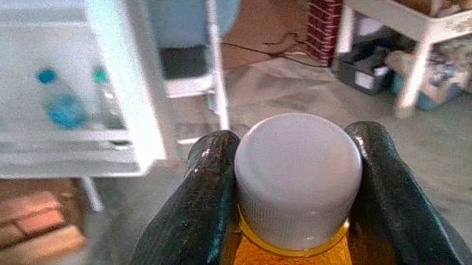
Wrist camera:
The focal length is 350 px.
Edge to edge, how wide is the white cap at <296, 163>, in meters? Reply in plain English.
The real-world width of the white cap at <296, 163> is close to 0.026 m.

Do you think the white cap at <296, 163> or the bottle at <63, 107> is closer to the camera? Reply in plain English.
Of the white cap at <296, 163> and the bottle at <63, 107>, the shallower in depth is the white cap.

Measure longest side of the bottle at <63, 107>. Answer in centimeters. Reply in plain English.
Lengthwise, the bottle at <63, 107> comes in at around 12.6 cm.

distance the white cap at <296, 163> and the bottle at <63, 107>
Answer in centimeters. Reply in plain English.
The segment joining the white cap at <296, 163> and the bottle at <63, 107> has a length of 75.2 cm.

